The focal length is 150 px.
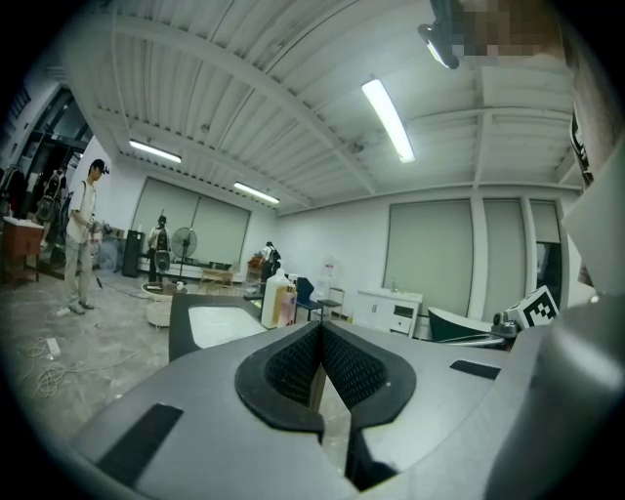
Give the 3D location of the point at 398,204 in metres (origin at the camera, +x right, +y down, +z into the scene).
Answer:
(1.775, -0.969, 2.872)

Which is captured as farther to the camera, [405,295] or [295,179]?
[295,179]

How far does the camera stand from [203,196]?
12.109 ft

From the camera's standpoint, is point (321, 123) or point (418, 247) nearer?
point (321, 123)

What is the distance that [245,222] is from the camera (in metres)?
4.628

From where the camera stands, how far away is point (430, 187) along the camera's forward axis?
2235 mm

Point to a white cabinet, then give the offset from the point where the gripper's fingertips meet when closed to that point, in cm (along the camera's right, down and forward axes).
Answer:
[391,311], offset (115.9, 91.3, 196.2)

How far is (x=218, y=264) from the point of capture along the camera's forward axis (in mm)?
4152

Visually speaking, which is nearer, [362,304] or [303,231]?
[362,304]

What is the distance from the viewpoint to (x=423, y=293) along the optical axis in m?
2.259

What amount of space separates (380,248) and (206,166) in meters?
4.503

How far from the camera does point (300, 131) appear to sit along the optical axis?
73.17 inches

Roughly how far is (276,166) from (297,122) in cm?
125.6

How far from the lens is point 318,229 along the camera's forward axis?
13.408 feet

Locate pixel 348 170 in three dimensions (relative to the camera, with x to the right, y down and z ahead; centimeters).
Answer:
(61.7, -154.6, 264.8)

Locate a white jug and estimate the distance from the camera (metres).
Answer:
(275,299), 0.617 metres

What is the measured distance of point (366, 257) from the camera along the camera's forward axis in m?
3.067

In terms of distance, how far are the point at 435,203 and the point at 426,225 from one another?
19.28 inches

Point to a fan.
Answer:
[184,240]

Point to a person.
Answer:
(84, 240)

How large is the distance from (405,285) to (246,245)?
4.647 m
